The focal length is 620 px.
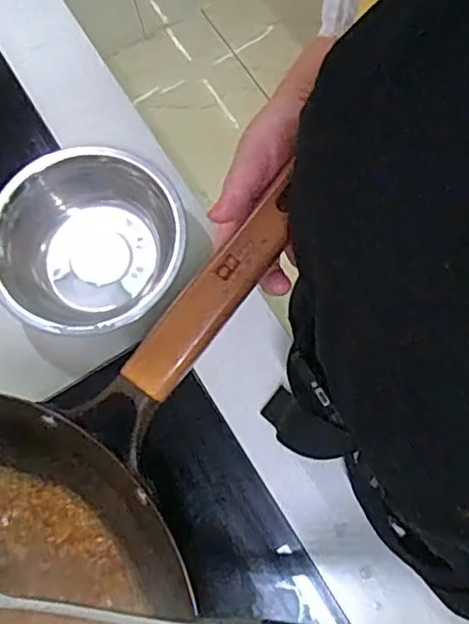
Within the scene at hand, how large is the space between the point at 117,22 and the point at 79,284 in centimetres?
116.3

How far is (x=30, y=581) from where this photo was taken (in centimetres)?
43.5

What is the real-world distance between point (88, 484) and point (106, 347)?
0.15 meters

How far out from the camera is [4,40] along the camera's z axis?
0.68m

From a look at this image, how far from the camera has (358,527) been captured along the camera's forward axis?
0.52 m

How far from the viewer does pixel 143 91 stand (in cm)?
158.4

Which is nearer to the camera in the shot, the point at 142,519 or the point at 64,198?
the point at 142,519

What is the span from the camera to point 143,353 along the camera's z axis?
0.38m

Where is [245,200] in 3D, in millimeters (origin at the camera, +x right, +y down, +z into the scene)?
(7, -68, 378)

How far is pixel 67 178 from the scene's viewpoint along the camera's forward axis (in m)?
0.58

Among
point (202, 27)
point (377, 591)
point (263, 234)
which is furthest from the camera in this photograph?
point (202, 27)

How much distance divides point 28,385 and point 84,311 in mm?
83

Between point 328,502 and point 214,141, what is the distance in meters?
1.15

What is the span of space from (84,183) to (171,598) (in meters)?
0.37

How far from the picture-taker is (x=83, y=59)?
68.6cm

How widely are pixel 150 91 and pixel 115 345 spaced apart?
47.71 inches

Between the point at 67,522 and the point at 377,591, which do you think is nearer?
the point at 67,522

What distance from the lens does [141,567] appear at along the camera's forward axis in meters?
0.43

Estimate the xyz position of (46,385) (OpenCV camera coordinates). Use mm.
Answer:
(-167, 66, 563)

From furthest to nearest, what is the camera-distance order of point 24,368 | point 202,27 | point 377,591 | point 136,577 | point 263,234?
point 202,27 → point 24,368 → point 377,591 → point 136,577 → point 263,234

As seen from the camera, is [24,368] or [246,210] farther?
[24,368]

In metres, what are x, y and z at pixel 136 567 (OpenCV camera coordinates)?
(-0.067, 0.175, 0.430)

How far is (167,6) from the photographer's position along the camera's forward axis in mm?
1550
